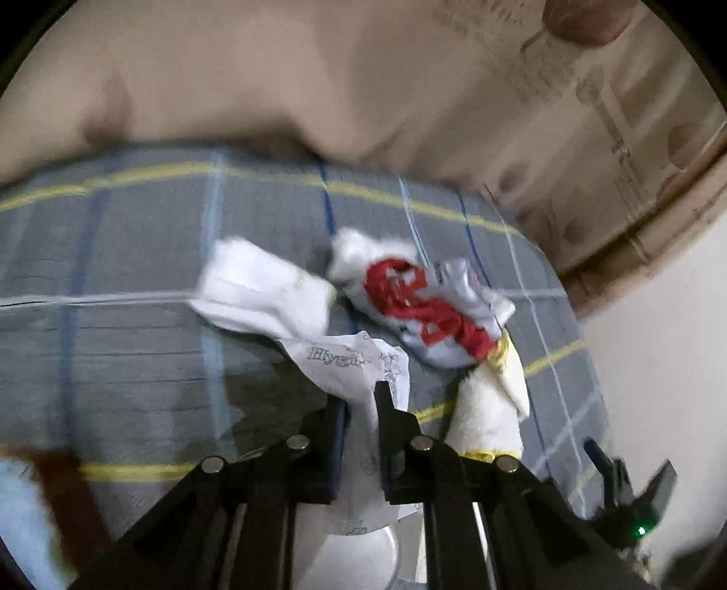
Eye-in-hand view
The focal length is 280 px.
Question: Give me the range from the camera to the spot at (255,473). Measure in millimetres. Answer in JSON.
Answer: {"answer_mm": 62}

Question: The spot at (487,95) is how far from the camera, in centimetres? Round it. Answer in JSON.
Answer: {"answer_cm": 19}

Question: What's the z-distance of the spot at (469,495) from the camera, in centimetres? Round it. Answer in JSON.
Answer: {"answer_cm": 5}

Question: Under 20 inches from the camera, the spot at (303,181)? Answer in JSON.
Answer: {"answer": true}

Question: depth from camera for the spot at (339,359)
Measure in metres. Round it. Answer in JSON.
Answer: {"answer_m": 0.11}

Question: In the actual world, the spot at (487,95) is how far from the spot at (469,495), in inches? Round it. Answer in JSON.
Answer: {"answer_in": 12}

